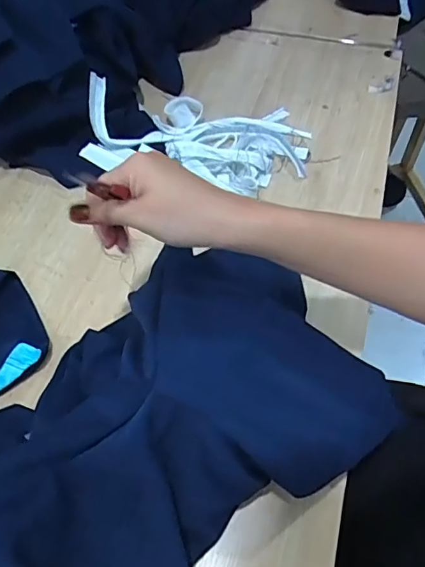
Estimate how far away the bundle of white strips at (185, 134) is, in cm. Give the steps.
Opposite edges: (89, 118), (307, 159)
Actual size ≈ 27.7 cm
Size in pixels = sqrt((307 - 89)^2 + (159 - 118)^2) = 222 px
Focal length ≈ 500 px
Distance from the camera = focal length * actual size / size in pixels = 500 * 27.7 / 222 = 62.4 cm
